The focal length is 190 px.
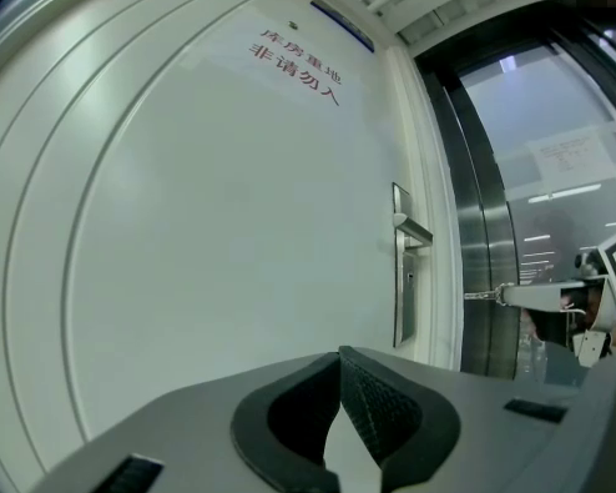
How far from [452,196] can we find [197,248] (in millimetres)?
733

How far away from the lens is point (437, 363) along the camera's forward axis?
0.306 meters

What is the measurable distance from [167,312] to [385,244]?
1.064 feet

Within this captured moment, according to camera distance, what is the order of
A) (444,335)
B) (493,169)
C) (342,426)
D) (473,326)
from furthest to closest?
(493,169), (473,326), (444,335), (342,426)

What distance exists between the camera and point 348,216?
27.8 centimetres

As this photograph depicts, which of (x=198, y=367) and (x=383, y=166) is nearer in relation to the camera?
(x=198, y=367)

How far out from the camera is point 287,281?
210 millimetres

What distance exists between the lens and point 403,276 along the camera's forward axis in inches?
12.64

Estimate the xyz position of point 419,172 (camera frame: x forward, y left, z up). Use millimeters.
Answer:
(409, -275, 192)

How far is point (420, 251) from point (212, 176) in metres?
0.396

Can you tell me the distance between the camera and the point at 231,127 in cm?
19.9

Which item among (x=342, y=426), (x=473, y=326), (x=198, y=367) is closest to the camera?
(x=198, y=367)

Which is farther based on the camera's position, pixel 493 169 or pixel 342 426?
pixel 493 169

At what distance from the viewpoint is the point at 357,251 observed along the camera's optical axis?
27.7cm

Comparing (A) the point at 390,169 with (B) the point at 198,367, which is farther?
(A) the point at 390,169

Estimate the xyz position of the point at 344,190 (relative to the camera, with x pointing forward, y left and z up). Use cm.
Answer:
(28.3, -5.6, 8.8)

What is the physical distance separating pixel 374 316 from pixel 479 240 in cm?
58.1

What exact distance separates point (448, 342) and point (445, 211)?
0.326 metres

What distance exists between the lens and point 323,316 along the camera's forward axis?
227 mm

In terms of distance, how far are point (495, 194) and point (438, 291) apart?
1.867ft

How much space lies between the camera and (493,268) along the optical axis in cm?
48.5

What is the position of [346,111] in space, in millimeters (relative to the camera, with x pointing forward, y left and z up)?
(320, -66, 264)

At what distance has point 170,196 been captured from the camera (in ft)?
0.519
